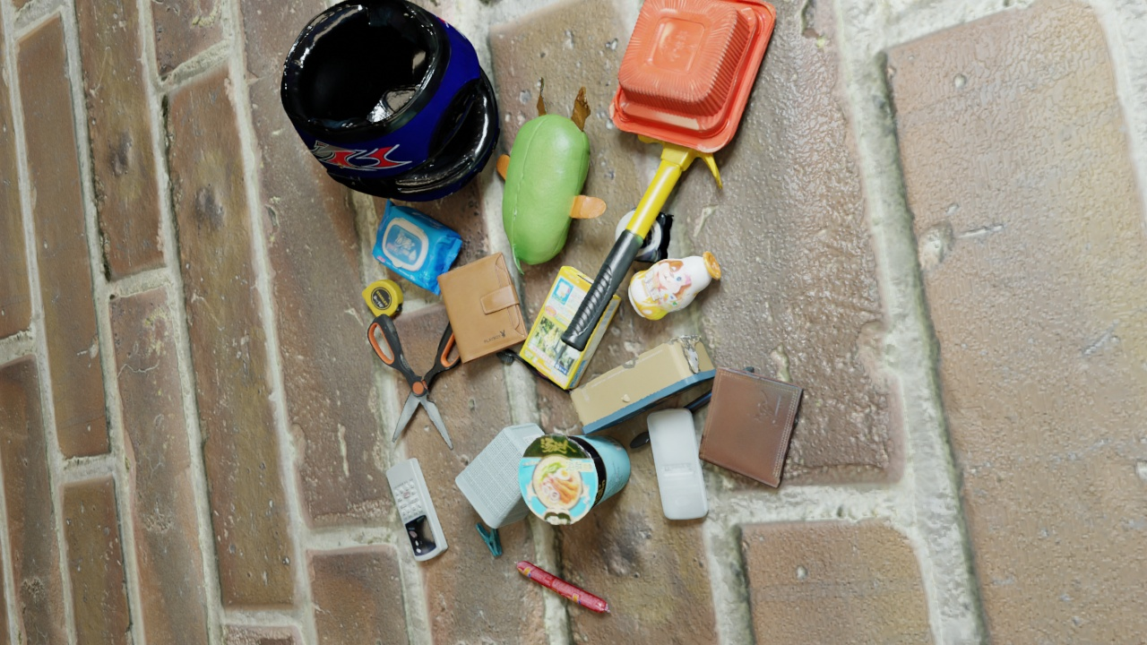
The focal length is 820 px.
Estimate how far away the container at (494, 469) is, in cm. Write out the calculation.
Edges: (543, 432), (472, 507)
True size ≈ 13.7 cm
Apparent size = √((543 − 472)² + (507 − 432)²) = 103 px
Depth = focal length × true size ÷ apparent size = 820 × 13.7 ÷ 103 = 109.1 cm
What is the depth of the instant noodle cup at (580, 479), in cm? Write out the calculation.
Edges: (517, 478), (629, 478)
True size ≈ 14.0 cm
Apparent size = 629 − 517 = 112 px
Depth = focal length × true size ÷ apparent size = 820 × 14.0 ÷ 112 = 102.5 cm
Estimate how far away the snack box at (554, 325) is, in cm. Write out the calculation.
Edges: (592, 280), (544, 376)
True size ≈ 14.1 cm
Apparent size = √((592 − 544)² + (376 − 280)²) = 107 px
Depth = focal length × true size ÷ apparent size = 820 × 14.1 ÷ 107 = 108.1 cm
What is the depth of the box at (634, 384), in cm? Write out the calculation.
Edges: (577, 414), (707, 351)
True size ≈ 17.6 cm
Apparent size = √((707 − 577)² + (414 − 351)²) = 144 px
Depth = focal length × true size ÷ apparent size = 820 × 17.6 ÷ 144 = 100.2 cm
